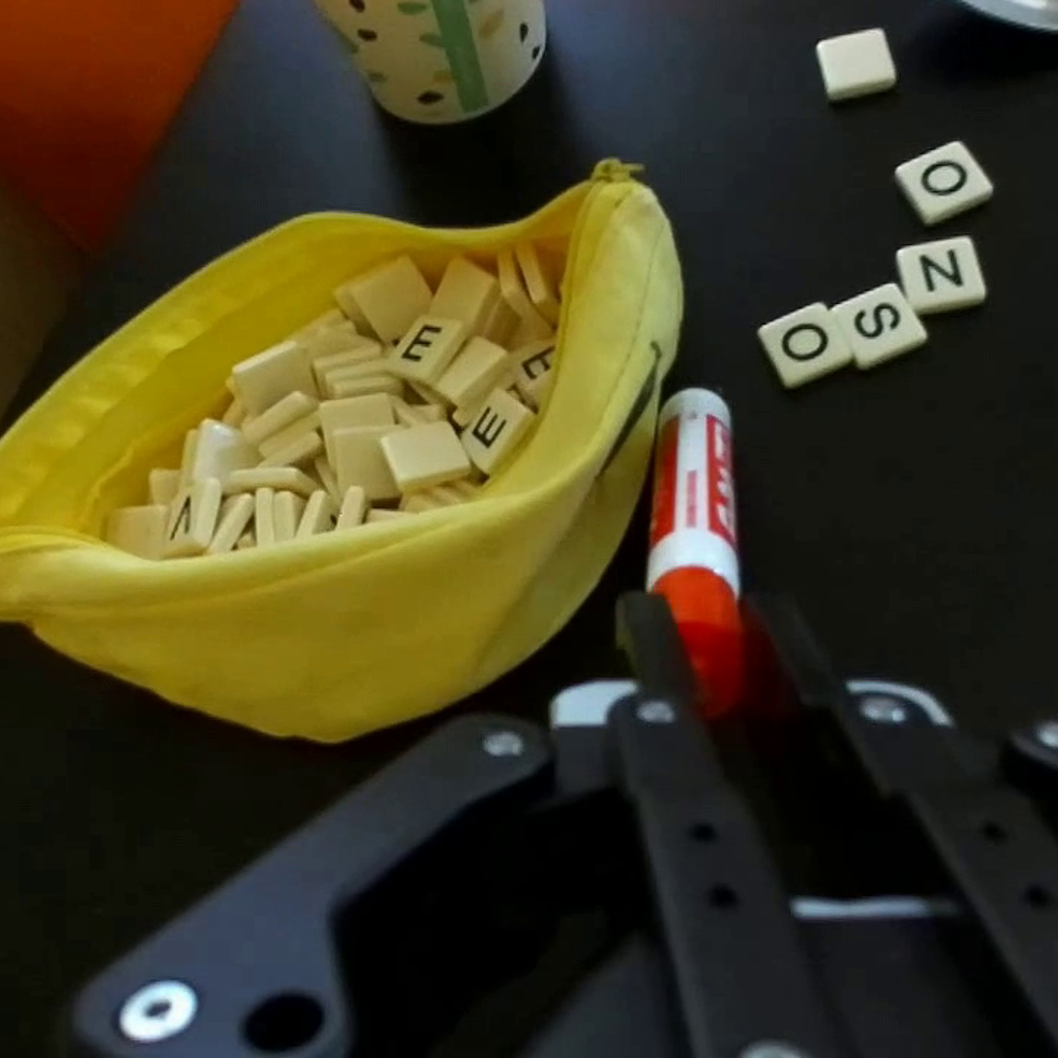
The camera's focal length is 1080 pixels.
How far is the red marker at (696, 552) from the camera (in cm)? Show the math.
True size ≈ 1.6 cm
Endpoints: (649, 556), (737, 549)
Size in the image = √((737 − 649)² + (556 − 549)²) = 88 px
Distance from the camera = focal length × true size ÷ size in the image = 1080 × 1.6 ÷ 88 = 19.6 cm
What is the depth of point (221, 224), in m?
0.35
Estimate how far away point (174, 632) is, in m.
0.24
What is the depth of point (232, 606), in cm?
23.6
